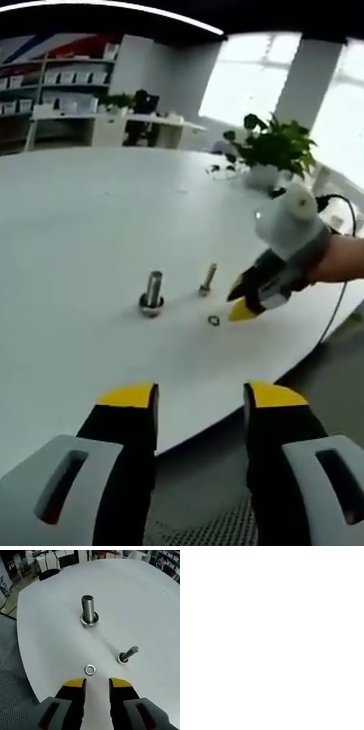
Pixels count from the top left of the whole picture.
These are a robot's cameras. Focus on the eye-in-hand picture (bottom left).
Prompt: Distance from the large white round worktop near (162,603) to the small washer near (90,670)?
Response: Approximately 333 millimetres.

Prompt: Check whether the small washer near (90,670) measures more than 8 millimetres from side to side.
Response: Yes.

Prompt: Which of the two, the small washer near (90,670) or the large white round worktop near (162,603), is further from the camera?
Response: The large white round worktop.

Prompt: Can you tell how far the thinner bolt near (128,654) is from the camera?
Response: Approximately 116 millimetres.

